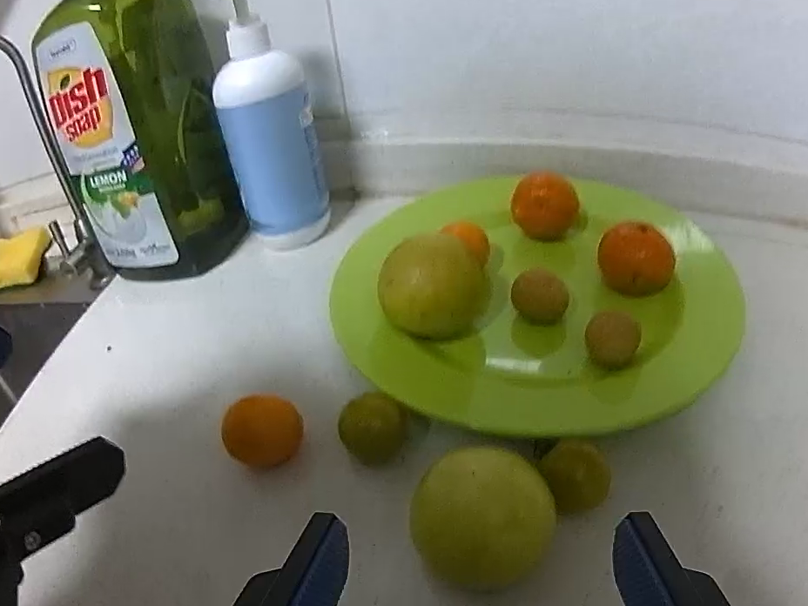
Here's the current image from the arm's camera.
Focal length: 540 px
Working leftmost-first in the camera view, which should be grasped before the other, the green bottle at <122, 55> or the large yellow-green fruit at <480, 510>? the green bottle
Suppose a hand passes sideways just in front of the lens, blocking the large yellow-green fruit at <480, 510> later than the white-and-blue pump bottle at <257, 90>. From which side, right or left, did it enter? left
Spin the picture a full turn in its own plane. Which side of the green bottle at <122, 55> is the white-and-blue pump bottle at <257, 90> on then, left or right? right
